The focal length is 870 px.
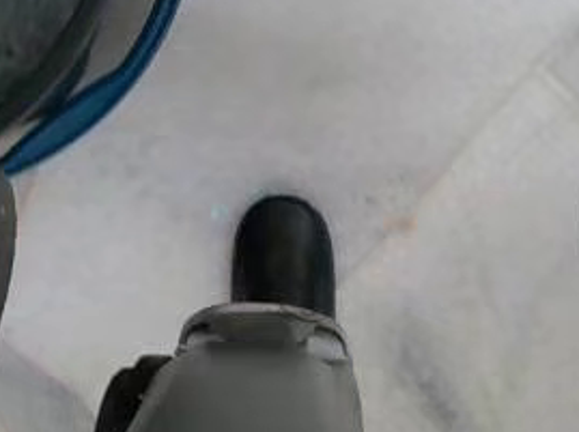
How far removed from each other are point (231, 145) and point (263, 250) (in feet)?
0.264

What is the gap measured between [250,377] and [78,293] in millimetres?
392

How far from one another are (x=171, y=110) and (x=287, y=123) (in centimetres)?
8.4

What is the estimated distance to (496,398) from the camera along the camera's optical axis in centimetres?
64.1

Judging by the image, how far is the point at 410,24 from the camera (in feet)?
2.007

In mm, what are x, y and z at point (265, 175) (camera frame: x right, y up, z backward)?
(-18, 29, -625)

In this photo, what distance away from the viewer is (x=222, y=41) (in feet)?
2.010

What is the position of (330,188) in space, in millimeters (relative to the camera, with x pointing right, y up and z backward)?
(27, 20, -626)

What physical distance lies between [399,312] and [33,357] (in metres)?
0.269

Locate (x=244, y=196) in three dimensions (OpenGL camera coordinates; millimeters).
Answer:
(-34, 14, -627)

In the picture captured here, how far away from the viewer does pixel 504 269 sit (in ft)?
2.071

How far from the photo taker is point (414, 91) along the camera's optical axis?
0.617m

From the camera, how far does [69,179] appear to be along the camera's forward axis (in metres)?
0.627

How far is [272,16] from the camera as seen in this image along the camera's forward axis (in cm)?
61.1

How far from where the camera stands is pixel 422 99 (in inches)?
24.32

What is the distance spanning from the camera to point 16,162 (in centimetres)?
45.0

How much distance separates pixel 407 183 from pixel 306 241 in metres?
0.083
